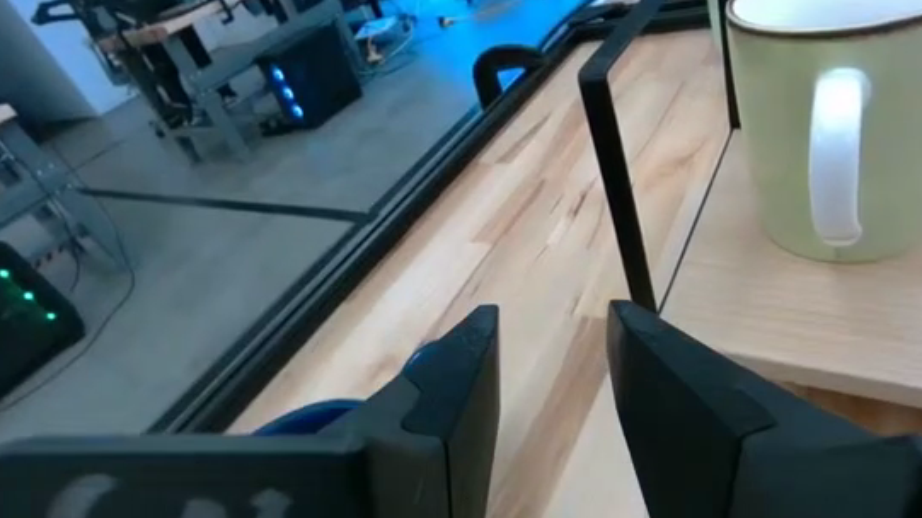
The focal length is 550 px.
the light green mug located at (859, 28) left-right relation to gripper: right
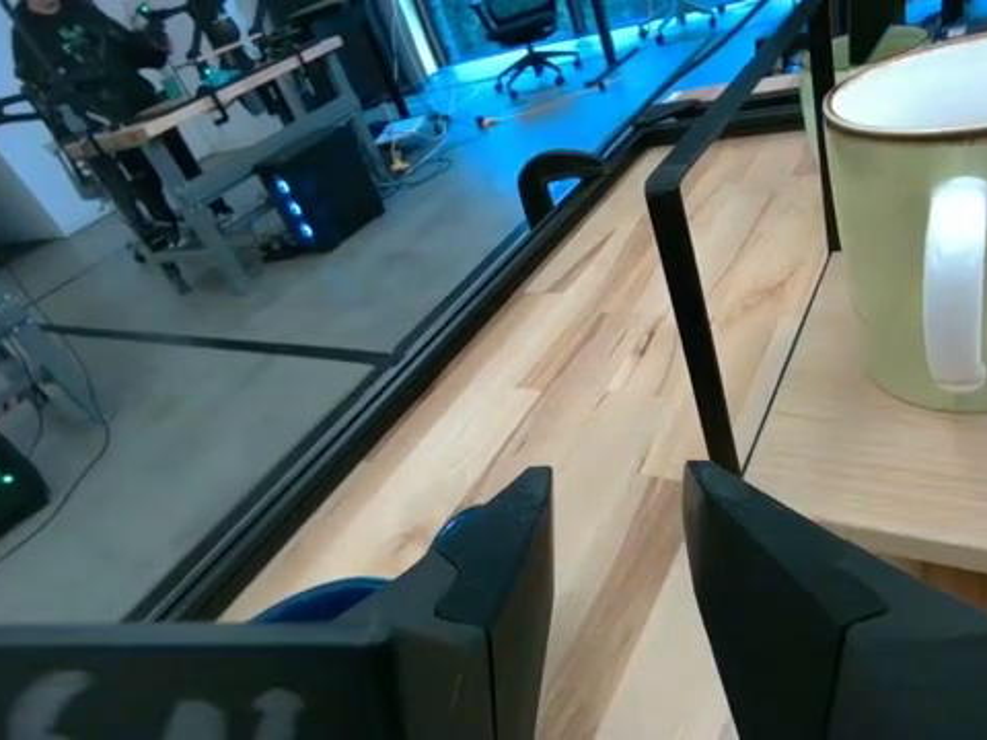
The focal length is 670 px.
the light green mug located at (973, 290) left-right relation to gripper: right
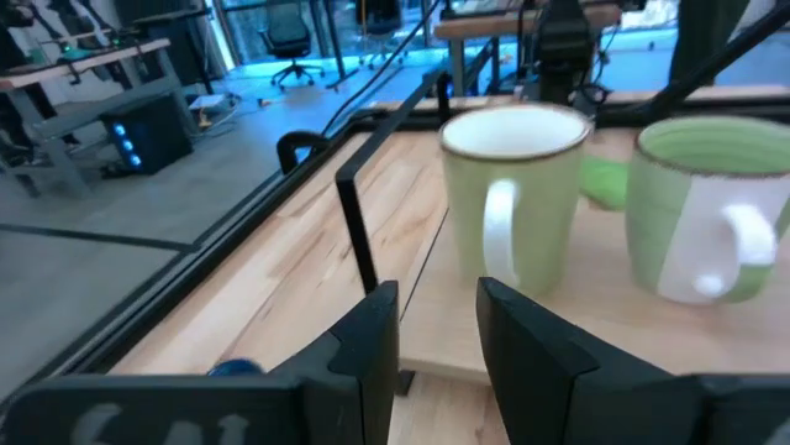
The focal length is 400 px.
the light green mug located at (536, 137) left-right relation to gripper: right
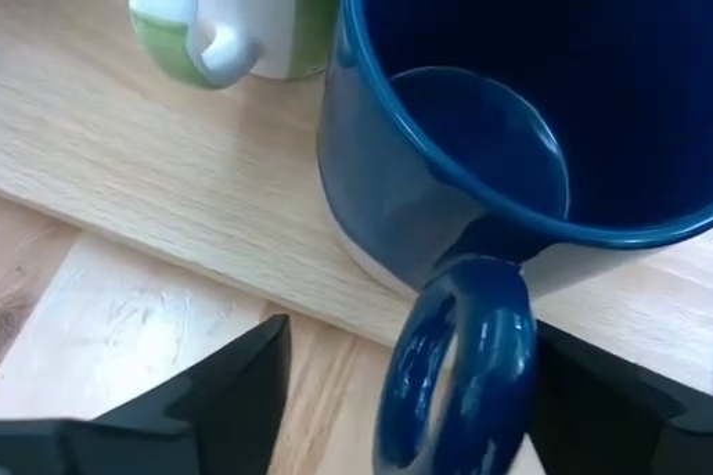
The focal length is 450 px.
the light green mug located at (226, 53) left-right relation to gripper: left
